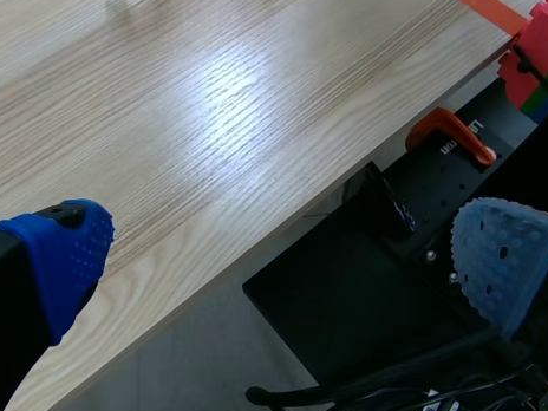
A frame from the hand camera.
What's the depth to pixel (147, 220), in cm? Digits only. 27.0
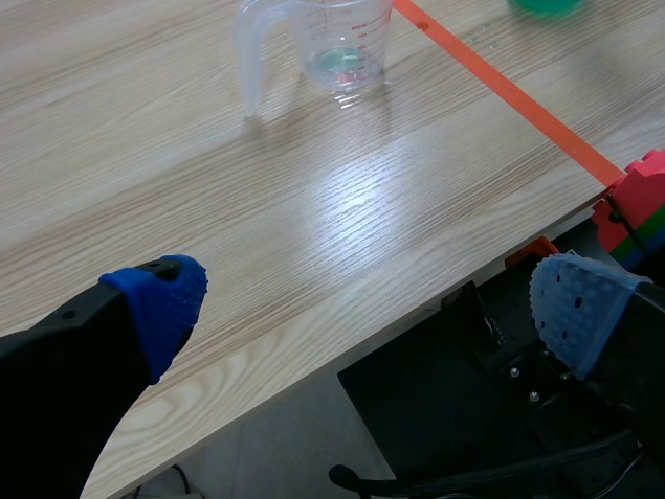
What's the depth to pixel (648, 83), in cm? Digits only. 34.0
